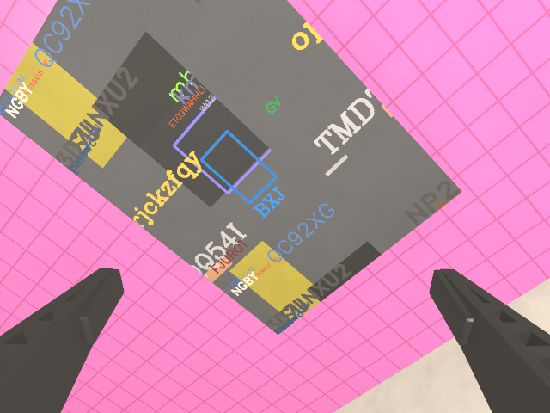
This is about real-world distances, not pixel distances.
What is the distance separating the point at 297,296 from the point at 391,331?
0.296ft

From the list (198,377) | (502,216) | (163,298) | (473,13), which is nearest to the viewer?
(473,13)

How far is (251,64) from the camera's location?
0.19 m

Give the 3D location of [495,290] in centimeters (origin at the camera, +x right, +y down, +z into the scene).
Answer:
(15.5, 5.9, 26.0)

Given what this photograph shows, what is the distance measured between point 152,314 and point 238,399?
10.9 cm

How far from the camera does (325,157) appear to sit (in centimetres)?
20.3

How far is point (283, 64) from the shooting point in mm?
186

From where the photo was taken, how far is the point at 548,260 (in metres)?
0.25

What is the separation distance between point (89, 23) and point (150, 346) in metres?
0.23

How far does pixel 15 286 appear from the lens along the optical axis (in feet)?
0.93

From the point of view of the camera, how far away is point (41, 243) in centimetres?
26.7

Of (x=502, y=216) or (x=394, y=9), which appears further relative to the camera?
(x=502, y=216)

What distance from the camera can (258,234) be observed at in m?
0.23

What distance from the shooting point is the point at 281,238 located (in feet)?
0.74

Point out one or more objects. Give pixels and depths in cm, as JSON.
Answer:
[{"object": "book", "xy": [227, 141], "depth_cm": 20.3}]

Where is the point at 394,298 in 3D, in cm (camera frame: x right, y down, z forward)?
(8.7, 6.6, 26.7)

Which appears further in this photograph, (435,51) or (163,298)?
(163,298)

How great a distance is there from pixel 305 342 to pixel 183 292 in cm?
10.2
